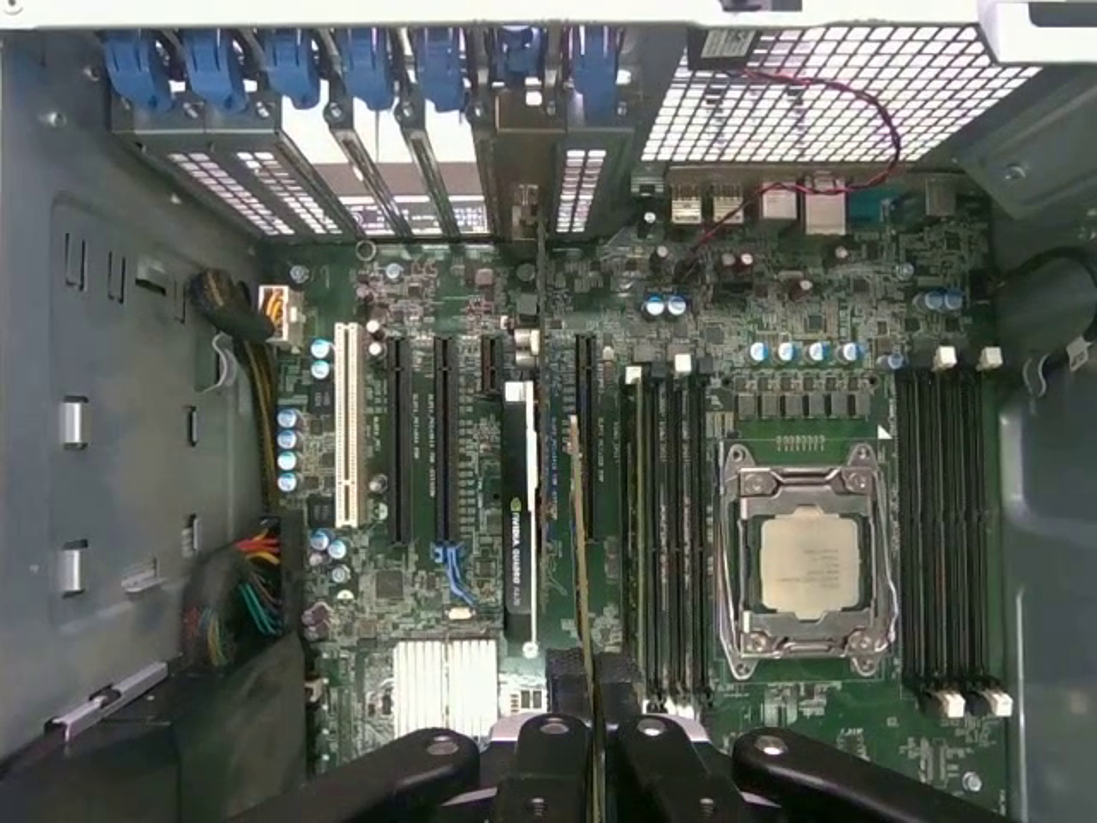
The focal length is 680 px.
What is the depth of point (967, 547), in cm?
30.0
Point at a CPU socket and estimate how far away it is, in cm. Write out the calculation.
Pixel: (806, 563)
Edge pixels: (807, 467), (807, 657)
Span in the image = 657 - 467 = 190 px
True span ≈ 8.3 cm
Distance from the camera = focal length · true span / span in the image = 680 · 8.3 / 190 = 29.7 cm
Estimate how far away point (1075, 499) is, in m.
0.268
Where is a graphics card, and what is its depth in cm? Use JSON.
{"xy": [518, 516], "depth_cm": 22.9}
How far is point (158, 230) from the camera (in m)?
0.217
